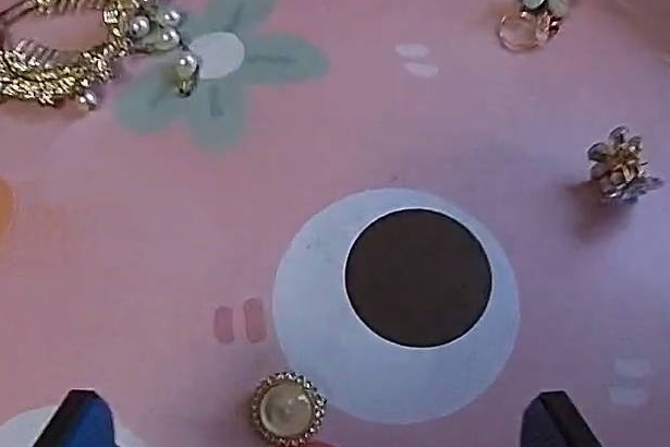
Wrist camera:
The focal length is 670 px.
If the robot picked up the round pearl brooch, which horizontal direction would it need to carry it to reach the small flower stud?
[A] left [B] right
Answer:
B
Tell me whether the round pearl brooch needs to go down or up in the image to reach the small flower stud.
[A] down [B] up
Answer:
B
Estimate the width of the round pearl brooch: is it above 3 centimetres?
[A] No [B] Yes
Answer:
A
